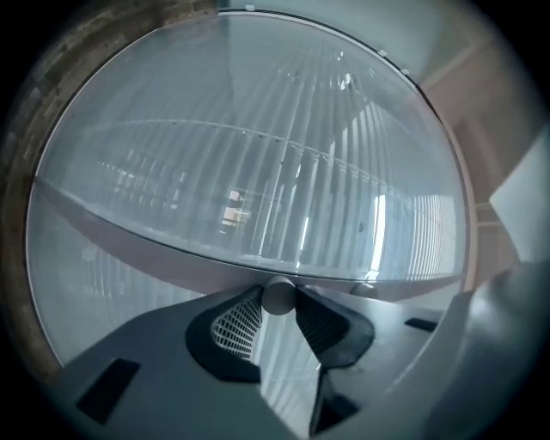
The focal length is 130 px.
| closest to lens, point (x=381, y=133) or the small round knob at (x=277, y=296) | the small round knob at (x=277, y=296) |
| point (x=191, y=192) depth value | 11.9 centimeters |
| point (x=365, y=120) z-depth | 19.0 centimeters |
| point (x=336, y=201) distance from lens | 15.4 centimeters |
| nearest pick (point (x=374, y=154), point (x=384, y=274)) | point (x=384, y=274) |
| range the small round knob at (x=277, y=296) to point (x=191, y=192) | 12.9 centimeters |
